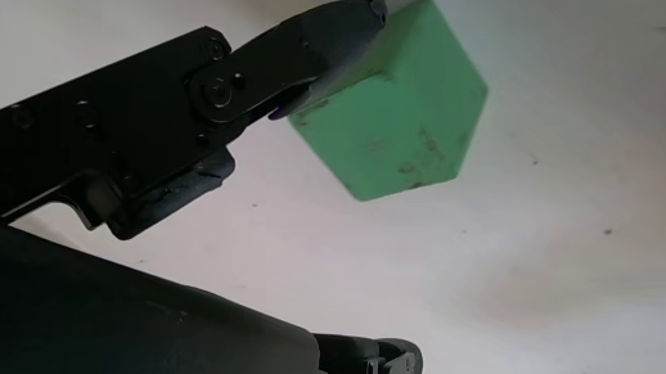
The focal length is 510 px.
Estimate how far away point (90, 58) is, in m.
0.301
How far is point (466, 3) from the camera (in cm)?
17.6
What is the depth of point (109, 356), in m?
0.061
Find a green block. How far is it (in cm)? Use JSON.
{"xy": [392, 127], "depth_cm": 16.8}
